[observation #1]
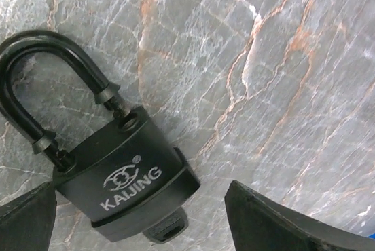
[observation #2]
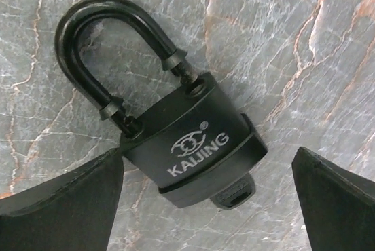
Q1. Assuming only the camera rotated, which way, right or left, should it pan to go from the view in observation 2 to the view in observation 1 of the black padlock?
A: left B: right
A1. B: right

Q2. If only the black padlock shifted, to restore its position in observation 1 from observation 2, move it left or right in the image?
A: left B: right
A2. A: left

